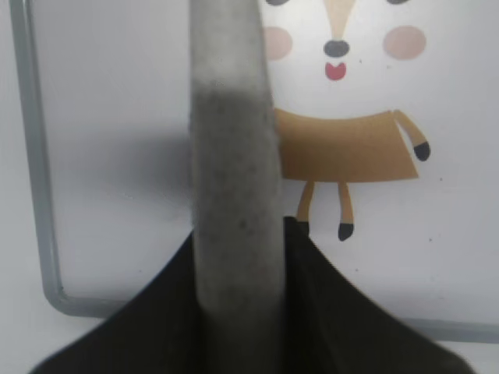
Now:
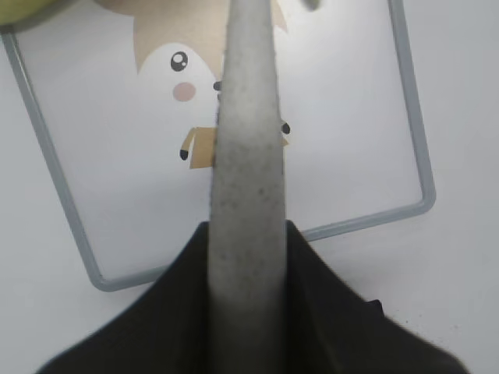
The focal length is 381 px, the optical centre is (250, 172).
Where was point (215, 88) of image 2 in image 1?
[327, 51]
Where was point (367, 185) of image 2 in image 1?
out of view
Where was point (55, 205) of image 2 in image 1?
[19, 168]
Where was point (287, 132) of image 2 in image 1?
[423, 156]
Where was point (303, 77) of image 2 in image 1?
[486, 74]
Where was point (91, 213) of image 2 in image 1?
[70, 196]
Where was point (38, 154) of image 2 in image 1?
[9, 83]
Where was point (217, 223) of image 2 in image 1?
moved
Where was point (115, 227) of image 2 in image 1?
[100, 228]
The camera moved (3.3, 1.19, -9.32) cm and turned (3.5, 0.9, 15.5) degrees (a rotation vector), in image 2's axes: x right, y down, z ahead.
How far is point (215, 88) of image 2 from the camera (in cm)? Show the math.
In image 1: (327, 51)
Lens distortion: small
Without the rotation = (327, 51) rotated by (-3.5, -0.9, -15.5) degrees = (288, 61)
Parallax in x = 288 − 215 = 73 px
Pixels from centre = 288 − 250 = 38 px
Depth = (focal length × move right − pixels from centre × move ahead) ÷ parallax = (381 × 3.3 − 38 × (-9.32)) ÷ 73 = (1257.3 − (-354.16)) ÷ 73 = 1611.46 ÷ 73 = 22.1 cm
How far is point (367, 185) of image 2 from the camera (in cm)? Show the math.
In image 1: out of view, so can't triangulate
Depth ≈ 23.3 cm
